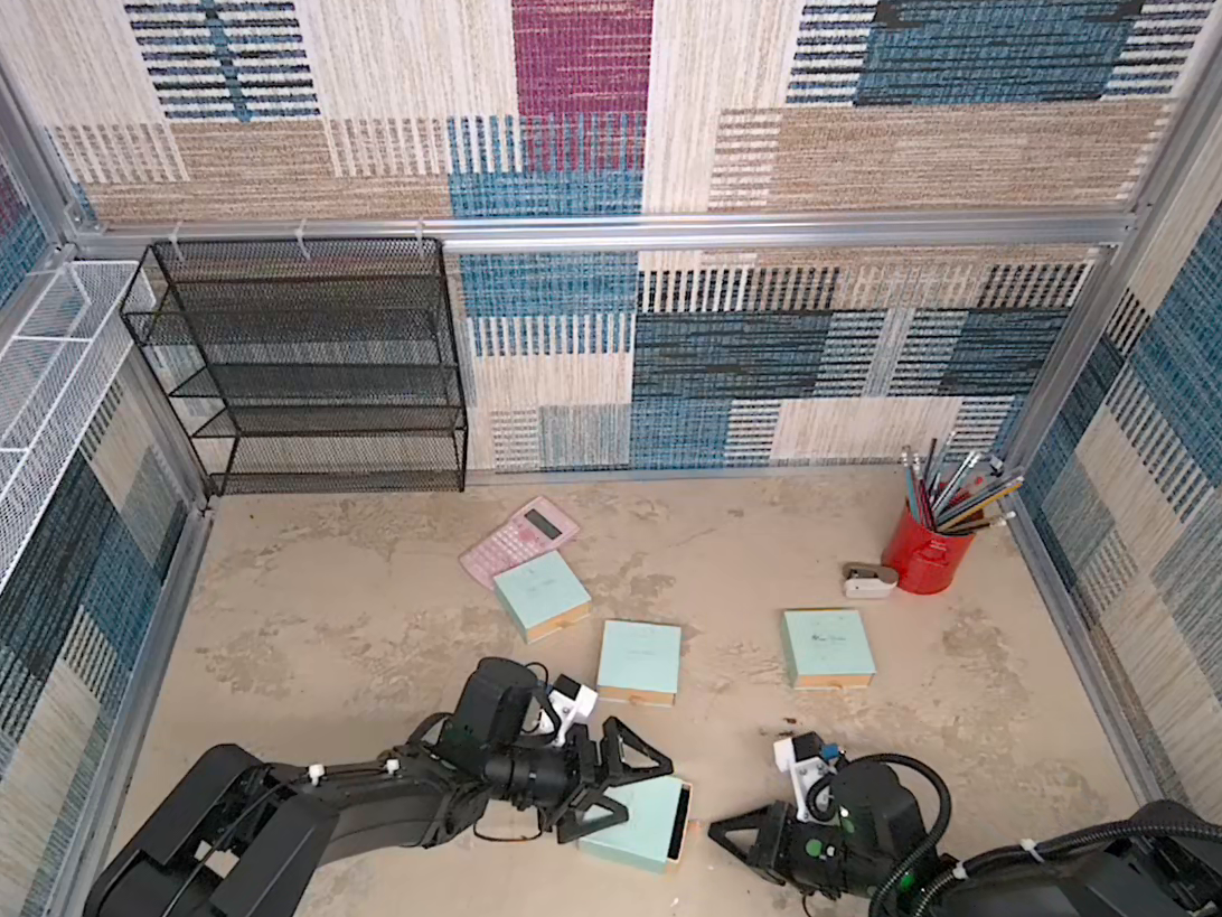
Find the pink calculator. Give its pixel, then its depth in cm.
(537, 527), 114.6 cm
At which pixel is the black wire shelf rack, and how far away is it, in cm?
(271, 357), 110.7 cm
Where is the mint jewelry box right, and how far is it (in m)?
(825, 649), 1.007 m
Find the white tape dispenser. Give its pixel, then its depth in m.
(861, 581), 1.091 m
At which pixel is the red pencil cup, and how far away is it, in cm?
(923, 560), 103.9 cm
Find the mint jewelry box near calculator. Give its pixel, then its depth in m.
(542, 597), 1.059 m
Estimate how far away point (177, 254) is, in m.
0.942
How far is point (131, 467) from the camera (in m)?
1.097
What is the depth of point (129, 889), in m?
0.470
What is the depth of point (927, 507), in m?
1.043
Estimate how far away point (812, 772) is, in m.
0.845
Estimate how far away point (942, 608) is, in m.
1.085
